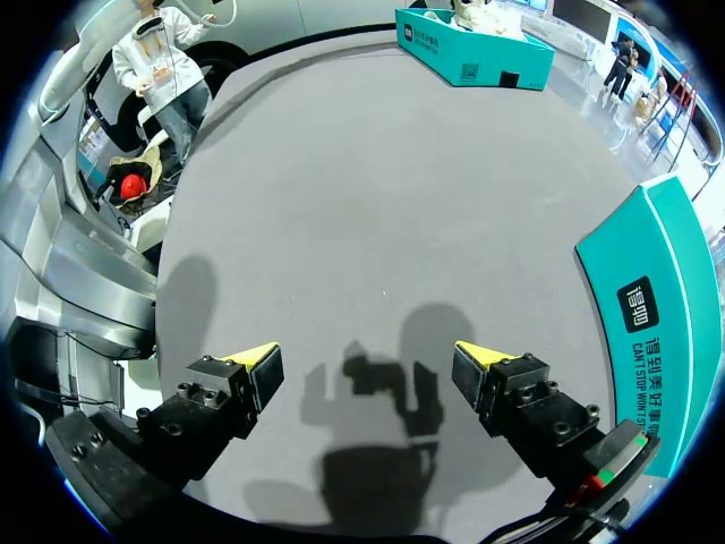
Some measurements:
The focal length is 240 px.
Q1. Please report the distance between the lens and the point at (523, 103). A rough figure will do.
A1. Roughly 0.36 metres.

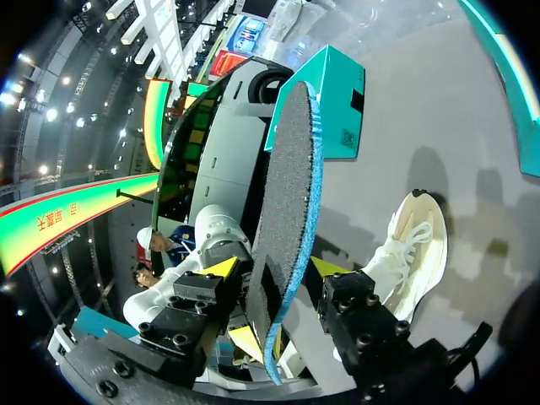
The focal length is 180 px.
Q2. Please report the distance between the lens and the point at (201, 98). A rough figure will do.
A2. Roughly 2.21 metres.

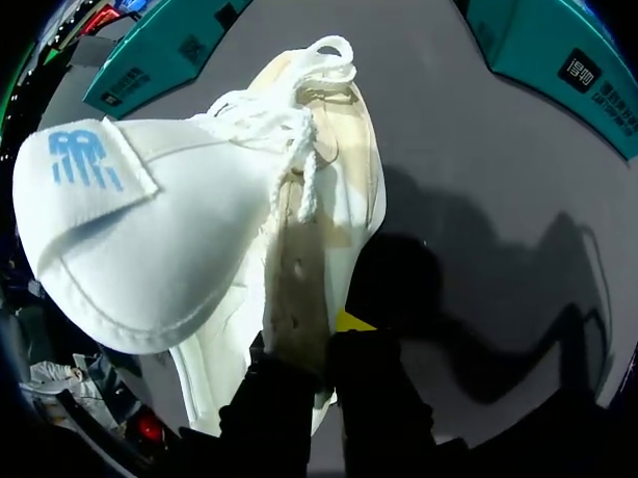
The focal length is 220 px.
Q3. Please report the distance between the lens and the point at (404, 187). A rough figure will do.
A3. Roughly 0.15 metres.

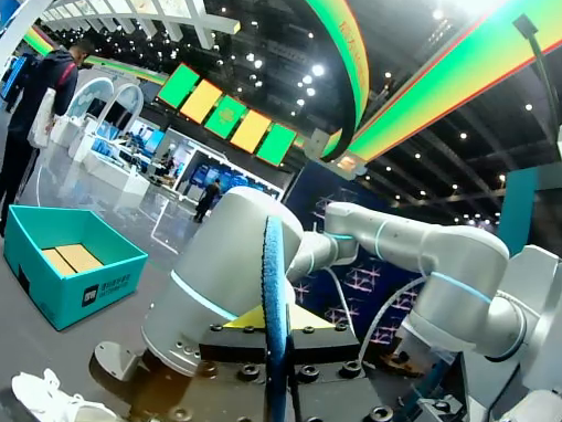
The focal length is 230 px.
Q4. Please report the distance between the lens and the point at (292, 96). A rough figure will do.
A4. Roughly 6.38 metres.

